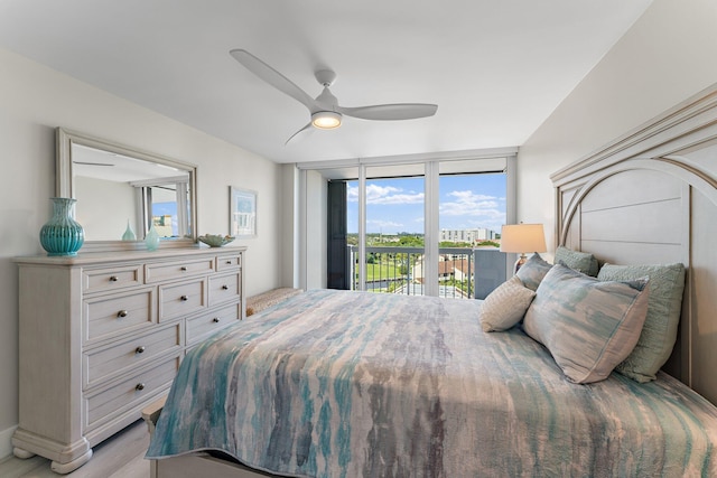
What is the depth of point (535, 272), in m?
1.838
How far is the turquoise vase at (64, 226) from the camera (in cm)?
173.5
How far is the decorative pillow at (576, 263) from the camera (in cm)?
177.8
